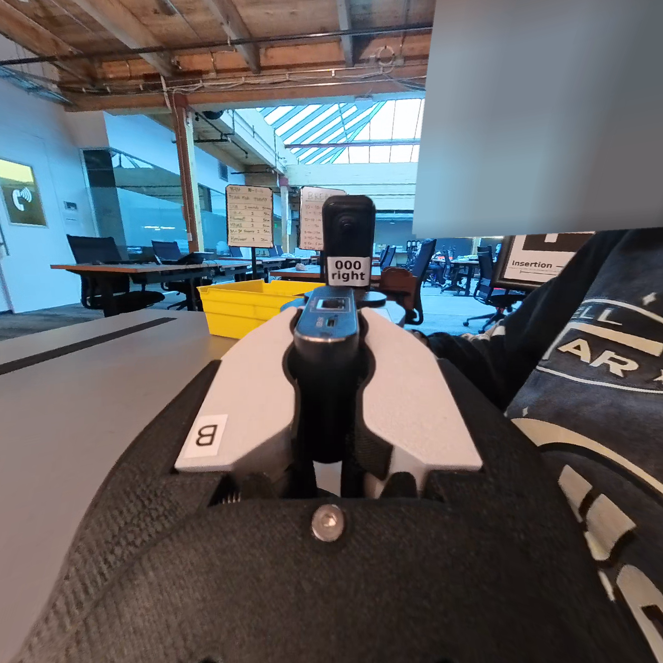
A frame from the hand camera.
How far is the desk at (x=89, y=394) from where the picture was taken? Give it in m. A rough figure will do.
0.34
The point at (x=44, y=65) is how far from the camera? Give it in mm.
3808
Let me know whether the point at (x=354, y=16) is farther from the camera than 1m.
Yes.
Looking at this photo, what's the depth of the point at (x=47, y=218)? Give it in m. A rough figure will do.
4.10
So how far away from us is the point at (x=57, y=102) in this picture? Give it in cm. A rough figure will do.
412
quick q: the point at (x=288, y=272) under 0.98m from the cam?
No.
